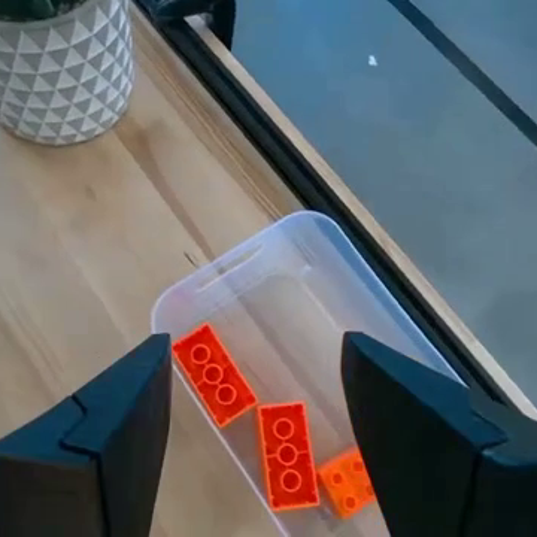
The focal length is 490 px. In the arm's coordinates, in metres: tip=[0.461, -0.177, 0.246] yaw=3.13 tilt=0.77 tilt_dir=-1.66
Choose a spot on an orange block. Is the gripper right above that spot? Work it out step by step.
Orange block: at (215, 378)
Spot straight below the gripper: (202, 438)
Gap right in the image ≈ 0.008 m
Gap up in the image ≈ 0.039 m
Image right, in the arm's axes = (cos(yaw), sin(yaw)) = (cos(3.13), sin(3.13)) = (-1.000, 0.012)
Image up, in the arm's axes = (-sin(yaw), cos(yaw)) = (-0.012, -1.000)
Move = gap right · image right + gap up · image up = 0.008 · (-1.000, 0.012) + 0.039 · (-0.012, -1.000) = (-0.008, -0.039) m
Goal = tip + move = (0.461, -0.177) + (-0.008, -0.039) = (0.453, -0.216) m
Length of the move = √((-0.008)² + (-0.039)²) = 0.040 m
Lined up (within 0.02 m)? 0.040 ≥ 0.02, so no
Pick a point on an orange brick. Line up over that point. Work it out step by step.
Orange brick: at (345, 478)
Spot straight below the gripper: (202, 438)
Gap right in the image ≈ 0.094 m
Gap up in the image ≈ -0.026 m
Image right, in the arm's axes = (cos(yaw), sin(yaw)) = (cos(3.13), sin(3.13)) = (-1.000, 0.012)
Image up, in the arm's axes = (-sin(yaw), cos(yaw)) = (-0.012, -1.000)
Move = gap right · image right + gap up · image up = 0.094 · (-1.000, 0.012) + (-0.026) · (-0.012, -1.000) = (-0.094, 0.027) m
Goal = tip + move = (0.461, -0.177) + (-0.094, 0.027) = (0.367, -0.150) m
Length of the move = √((-0.094)² + 0.027²) = 0.098 m
Lined up already (within 0.02 m)? 0.098 ≥ 0.02, so no
